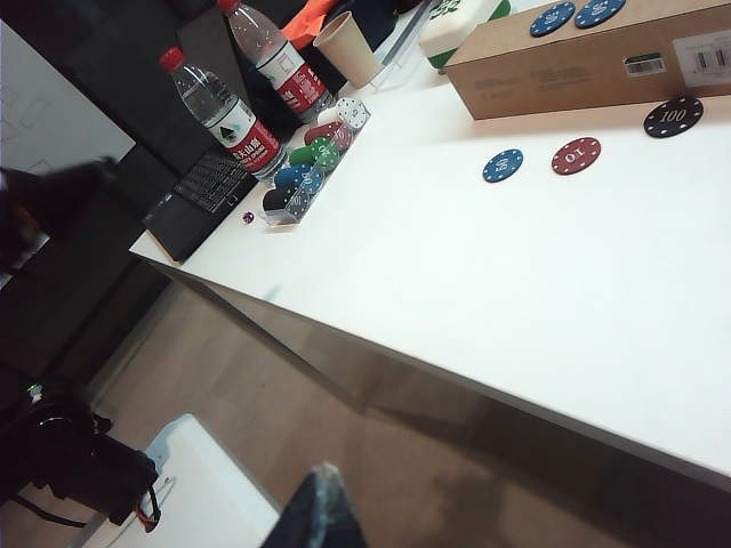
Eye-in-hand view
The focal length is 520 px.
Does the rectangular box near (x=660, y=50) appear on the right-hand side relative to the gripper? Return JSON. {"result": true}
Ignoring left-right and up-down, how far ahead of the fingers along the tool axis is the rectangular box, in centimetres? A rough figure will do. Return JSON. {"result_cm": 33}
